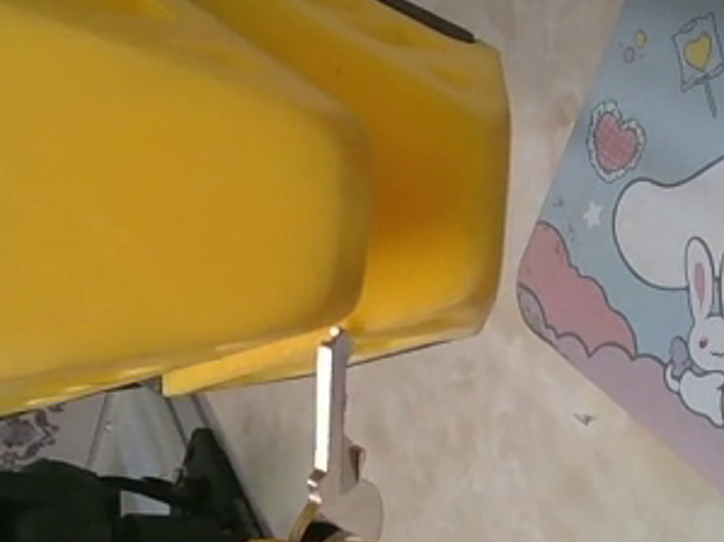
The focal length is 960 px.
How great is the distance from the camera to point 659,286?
203 mm

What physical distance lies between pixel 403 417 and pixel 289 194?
0.36 metres

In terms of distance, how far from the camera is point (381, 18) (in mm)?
105

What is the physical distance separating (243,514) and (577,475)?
0.853 feet

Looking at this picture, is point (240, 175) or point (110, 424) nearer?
point (240, 175)

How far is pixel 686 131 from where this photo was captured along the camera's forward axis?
7.96 inches

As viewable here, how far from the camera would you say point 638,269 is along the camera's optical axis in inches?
8.22

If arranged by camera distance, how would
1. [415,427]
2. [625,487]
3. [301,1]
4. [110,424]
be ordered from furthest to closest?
1. [110,424]
2. [415,427]
3. [625,487]
4. [301,1]

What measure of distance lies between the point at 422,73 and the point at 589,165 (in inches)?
5.89

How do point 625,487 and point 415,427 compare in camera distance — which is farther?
point 415,427

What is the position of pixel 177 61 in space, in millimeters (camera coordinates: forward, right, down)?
(66, -13, -15)

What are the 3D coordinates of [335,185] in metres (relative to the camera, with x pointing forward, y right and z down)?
(0.066, -0.002, -0.006)

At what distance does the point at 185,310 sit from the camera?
68mm

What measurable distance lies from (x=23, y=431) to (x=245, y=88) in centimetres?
79.9

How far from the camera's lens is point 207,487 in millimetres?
563

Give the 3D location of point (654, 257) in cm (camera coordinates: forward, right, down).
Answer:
(20.5, 6.2, -0.3)

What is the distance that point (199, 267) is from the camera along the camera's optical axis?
67mm

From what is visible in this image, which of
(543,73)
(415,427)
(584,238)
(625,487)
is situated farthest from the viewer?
(415,427)

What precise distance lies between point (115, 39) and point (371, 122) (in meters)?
0.03

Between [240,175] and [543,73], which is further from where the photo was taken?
[543,73]

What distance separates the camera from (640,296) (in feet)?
0.68

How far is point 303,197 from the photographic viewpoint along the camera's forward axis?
66mm

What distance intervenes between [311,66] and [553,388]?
263 mm
